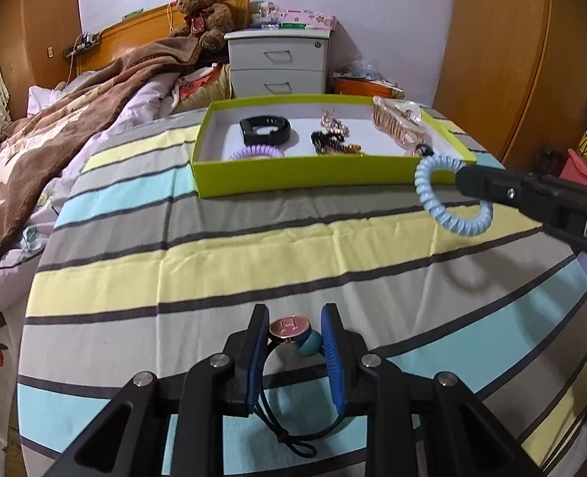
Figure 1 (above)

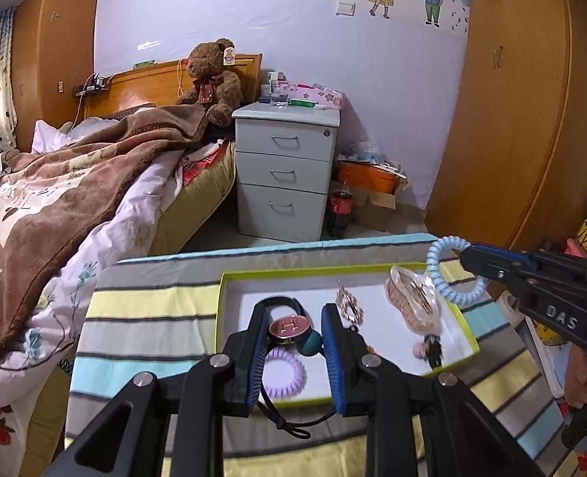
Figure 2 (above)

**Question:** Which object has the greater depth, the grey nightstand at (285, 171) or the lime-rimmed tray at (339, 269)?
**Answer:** the grey nightstand

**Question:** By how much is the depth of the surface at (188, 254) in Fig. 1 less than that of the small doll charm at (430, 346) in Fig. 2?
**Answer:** 0.071 metres

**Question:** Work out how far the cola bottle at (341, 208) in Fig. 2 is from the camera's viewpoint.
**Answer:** 1.132 metres

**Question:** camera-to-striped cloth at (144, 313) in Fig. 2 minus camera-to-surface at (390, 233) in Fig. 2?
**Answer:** -1.049 metres

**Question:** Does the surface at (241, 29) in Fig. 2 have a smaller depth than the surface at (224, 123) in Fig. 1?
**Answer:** no

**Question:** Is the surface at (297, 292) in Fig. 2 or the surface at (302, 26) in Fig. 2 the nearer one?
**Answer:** the surface at (297, 292) in Fig. 2

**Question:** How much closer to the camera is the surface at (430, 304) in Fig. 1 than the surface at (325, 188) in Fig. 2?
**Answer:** 0.856 metres

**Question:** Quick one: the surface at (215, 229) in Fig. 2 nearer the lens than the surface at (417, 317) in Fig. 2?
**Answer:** no

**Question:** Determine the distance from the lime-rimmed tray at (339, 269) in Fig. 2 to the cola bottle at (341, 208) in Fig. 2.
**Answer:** 0.859 metres

